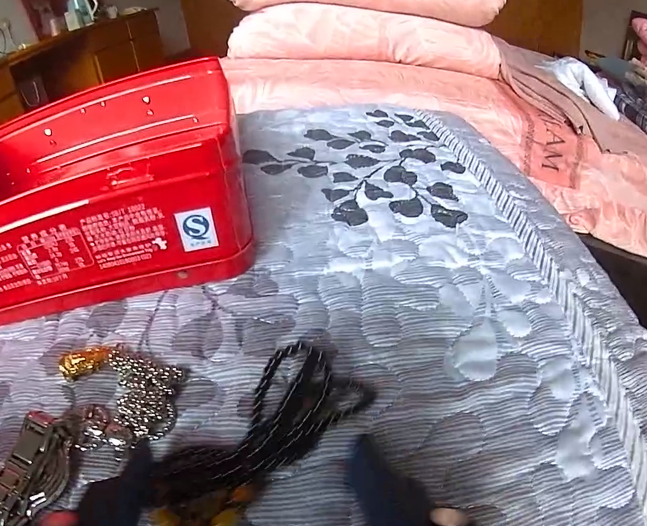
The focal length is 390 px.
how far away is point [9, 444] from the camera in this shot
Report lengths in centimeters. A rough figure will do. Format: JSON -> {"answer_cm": 11}
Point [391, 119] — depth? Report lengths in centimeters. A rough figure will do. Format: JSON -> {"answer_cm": 35}
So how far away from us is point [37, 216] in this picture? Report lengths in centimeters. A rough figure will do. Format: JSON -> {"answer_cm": 13}
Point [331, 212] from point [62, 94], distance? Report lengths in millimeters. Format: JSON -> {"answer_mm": 2362}
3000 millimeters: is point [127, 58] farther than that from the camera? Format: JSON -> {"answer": false}
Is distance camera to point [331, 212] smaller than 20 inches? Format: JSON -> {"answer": true}
